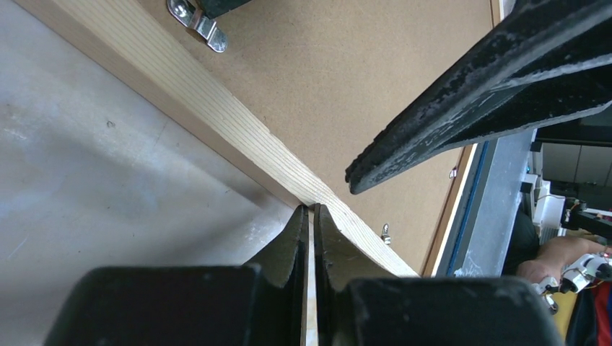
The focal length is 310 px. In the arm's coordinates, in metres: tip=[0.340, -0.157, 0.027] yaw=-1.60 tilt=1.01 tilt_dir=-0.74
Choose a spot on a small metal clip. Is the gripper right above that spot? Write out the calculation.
Small metal clip: at (188, 14)
Going straight down, the gripper lands at: (284, 205)
Gap right in the picture ≈ -0.052 m
Gap up in the picture ≈ 0.079 m
Picture right, in the arm's axes = (cos(yaw), sin(yaw)) = (cos(-1.60), sin(-1.60)) = (-0.029, -1.000)
Picture up, in the arm's axes = (-sin(yaw), cos(yaw)) = (1.000, -0.029)
Move = gap right × picture right + gap up × picture up = -0.052 × (-0.029, -1.000) + 0.079 × (1.000, -0.029) = (0.081, 0.050) m
Goal = tip + move = (0.340, -0.157) + (0.081, 0.050) = (0.421, -0.107) m
Distance to move = √(0.081² + 0.050²) = 0.095 m
Lined up (within 0.02 m)? 0.095 ≥ 0.02, so no
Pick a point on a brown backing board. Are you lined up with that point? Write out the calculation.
Brown backing board: at (325, 64)
Going straight down, the gripper lands at: (284, 205)
Gap right in the picture ≈ 0.024 m
Gap up in the picture ≈ 0.073 m
Picture right, in the arm's axes = (cos(yaw), sin(yaw)) = (cos(-1.60), sin(-1.60)) = (-0.029, -1.000)
Picture up, in the arm's axes = (-sin(yaw), cos(yaw)) = (1.000, -0.029)
Move = gap right × picture right + gap up × picture up = 0.024 × (-0.029, -1.000) + 0.073 × (1.000, -0.029) = (0.072, -0.026) m
Goal = tip + move = (0.340, -0.157) + (0.072, -0.026) = (0.412, -0.183) m
Distance to move = √(0.072² + (-0.026)²) = 0.077 m
Lined up (within 0.02 m)? 0.077 ≥ 0.02, so no
